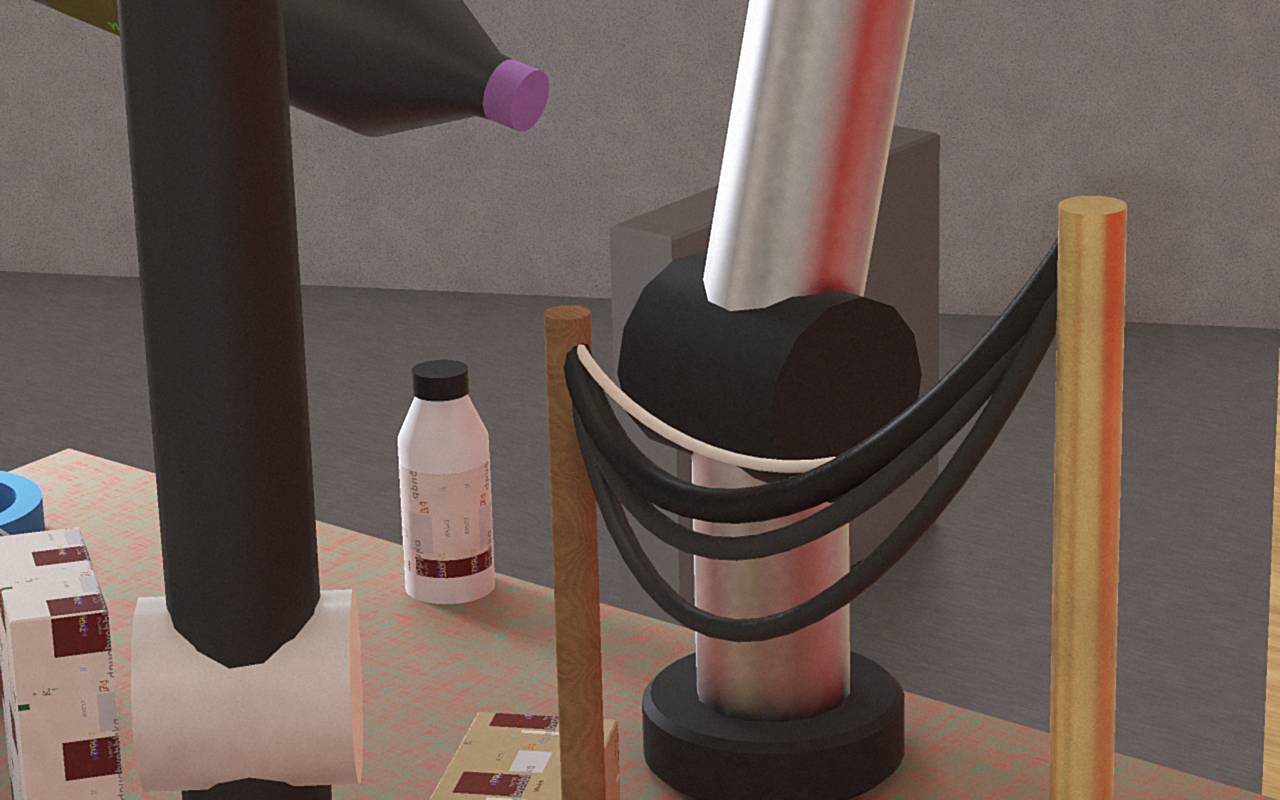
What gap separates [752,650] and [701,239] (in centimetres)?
229.0

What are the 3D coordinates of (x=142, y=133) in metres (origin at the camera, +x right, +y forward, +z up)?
(-0.187, 1.281, 0.100)

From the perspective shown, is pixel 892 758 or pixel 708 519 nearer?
pixel 708 519

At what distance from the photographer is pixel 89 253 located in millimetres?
5452

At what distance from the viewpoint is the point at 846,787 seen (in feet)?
5.172

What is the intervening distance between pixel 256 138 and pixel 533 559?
118.68 inches

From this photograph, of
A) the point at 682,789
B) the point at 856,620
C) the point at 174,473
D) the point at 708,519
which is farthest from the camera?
the point at 856,620

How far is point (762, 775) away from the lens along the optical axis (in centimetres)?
156.6

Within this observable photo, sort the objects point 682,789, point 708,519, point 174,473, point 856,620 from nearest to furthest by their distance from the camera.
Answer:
point 708,519
point 174,473
point 682,789
point 856,620

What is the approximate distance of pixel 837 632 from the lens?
1.586 metres

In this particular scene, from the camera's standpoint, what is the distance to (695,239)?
383.6cm

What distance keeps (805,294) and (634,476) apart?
0.307 meters

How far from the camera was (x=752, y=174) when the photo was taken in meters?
1.521

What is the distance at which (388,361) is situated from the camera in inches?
197.68

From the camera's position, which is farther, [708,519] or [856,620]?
[856,620]

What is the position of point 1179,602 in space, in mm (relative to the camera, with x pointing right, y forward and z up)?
(650, 4098, -244)

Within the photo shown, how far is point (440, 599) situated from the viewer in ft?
5.959

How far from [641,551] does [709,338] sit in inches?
11.42

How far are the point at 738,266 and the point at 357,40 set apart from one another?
0.685ft

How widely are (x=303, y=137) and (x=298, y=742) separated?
4.007m

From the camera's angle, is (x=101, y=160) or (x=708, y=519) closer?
(x=708, y=519)

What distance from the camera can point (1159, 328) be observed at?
507.4 centimetres

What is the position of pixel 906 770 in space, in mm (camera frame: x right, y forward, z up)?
(126, 1612, -176)
